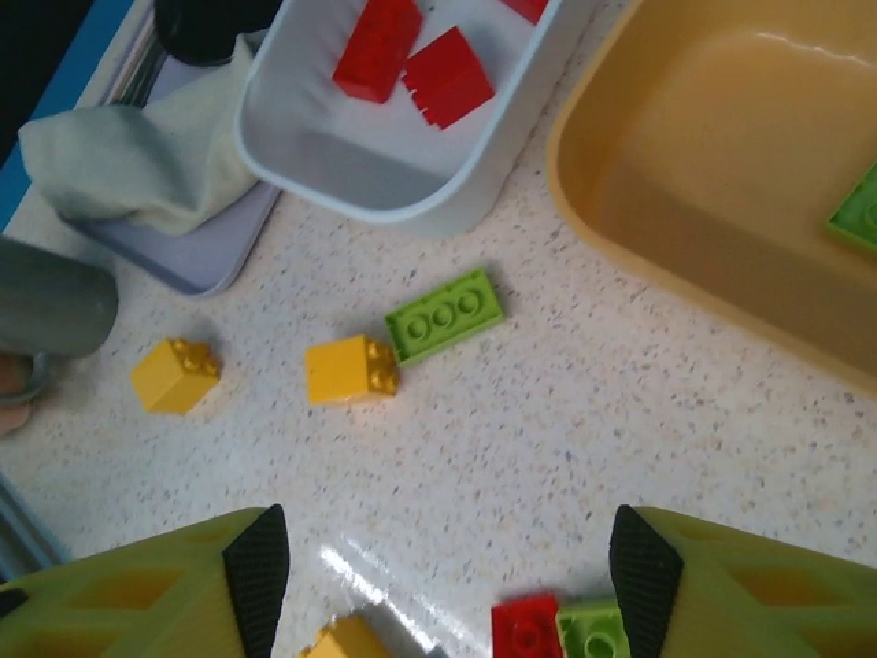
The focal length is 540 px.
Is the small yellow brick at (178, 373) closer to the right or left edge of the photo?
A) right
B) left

B) left

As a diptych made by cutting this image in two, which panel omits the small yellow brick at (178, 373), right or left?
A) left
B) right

B) right

